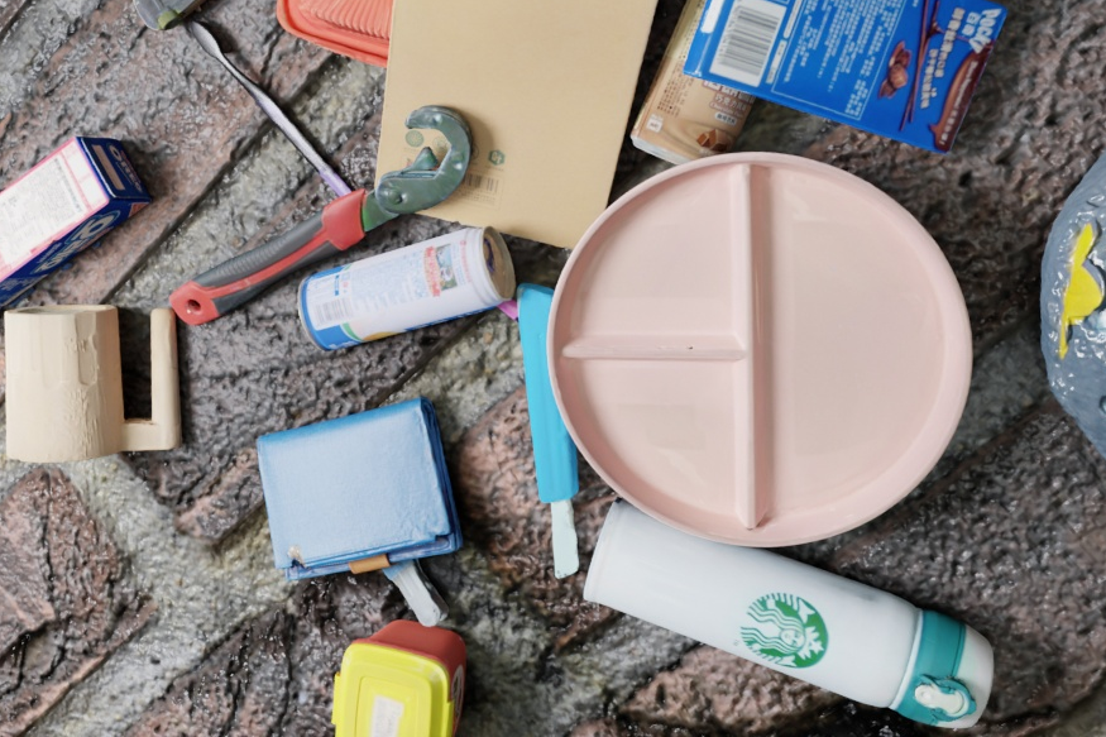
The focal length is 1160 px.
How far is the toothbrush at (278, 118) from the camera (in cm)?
79.5
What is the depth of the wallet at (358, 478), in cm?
78.9
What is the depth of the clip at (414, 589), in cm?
79.4
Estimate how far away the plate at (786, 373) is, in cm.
66.2
